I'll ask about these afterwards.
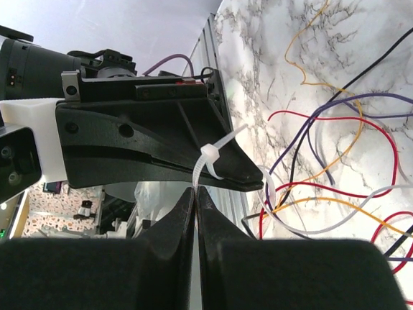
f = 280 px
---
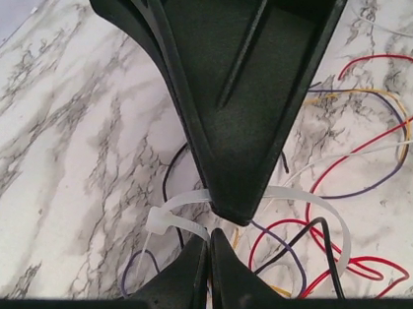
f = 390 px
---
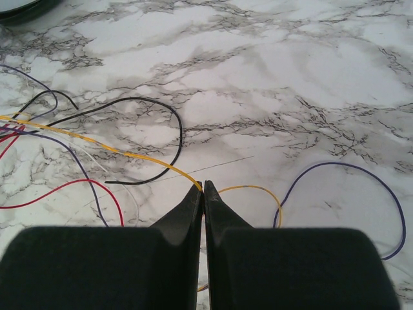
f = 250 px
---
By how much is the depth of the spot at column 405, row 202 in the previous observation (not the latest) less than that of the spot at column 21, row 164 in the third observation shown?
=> 1.8 inches
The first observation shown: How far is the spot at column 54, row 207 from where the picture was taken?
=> 148.1 inches
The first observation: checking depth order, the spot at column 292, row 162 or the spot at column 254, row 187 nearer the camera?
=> the spot at column 254, row 187
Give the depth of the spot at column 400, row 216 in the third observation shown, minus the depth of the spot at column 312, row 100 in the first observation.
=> -4.0 inches
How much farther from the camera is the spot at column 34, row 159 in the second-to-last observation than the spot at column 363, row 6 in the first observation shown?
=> 5.7 inches
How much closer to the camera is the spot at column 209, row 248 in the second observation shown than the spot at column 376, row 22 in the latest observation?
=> 6.2 inches
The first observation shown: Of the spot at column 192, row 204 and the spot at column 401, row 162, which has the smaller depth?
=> the spot at column 192, row 204
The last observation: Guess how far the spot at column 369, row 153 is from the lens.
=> 9.1 inches
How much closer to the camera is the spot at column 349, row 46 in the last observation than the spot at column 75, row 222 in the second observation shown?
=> 2.7 inches
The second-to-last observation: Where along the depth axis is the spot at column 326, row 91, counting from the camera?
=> 13.6 inches
